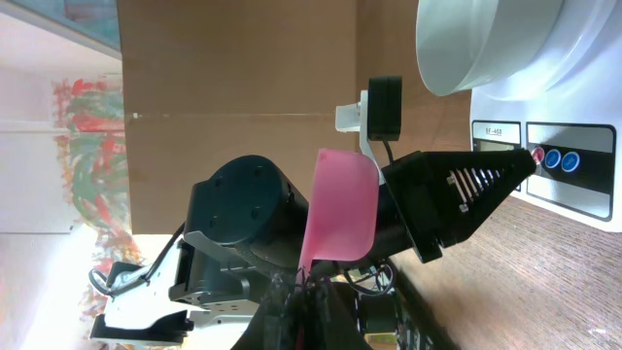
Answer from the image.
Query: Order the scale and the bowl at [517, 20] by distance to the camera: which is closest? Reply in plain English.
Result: The bowl, I think.
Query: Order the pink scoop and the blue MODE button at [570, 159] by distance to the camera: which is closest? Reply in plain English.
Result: The pink scoop, I think.
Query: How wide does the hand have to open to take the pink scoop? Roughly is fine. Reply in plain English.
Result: 2 centimetres or so.
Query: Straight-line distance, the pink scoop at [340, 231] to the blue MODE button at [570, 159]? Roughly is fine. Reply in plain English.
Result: The distance is about 18 centimetres.
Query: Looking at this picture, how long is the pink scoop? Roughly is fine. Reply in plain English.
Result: About 4 centimetres.
